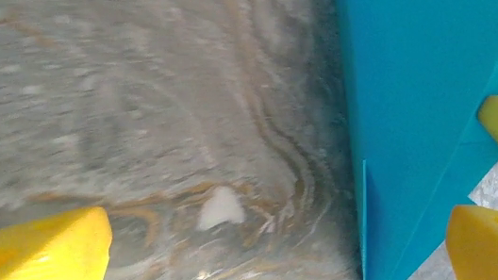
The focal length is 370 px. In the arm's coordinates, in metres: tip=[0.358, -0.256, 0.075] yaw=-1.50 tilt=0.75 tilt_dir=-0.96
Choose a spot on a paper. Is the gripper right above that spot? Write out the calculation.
Paper: at (418, 99)
Spot straight below the gripper: (181, 172)
Gap right in the image ≈ 0.103 m
Gap up in the image ≈ 0.023 m
Image right, in the arm's axes = (cos(yaw), sin(yaw)) = (cos(-1.50), sin(-1.50)) = (0.071, -0.997)
Image up, in the arm's axes = (-sin(yaw), cos(yaw)) = (0.997, 0.071)
Move = gap right × image right + gap up × image up = 0.103 × (0.071, -0.997) + 0.023 × (0.997, 0.071) = (0.030, -0.101) m
Goal = tip + move = (0.358, -0.256) + (0.030, -0.101) = (0.388, -0.357) m
Length of the move = √(0.030² + (-0.101)²) = 0.105 m
Lined up (within 0.02 m)? 0.105 ≥ 0.02, so no
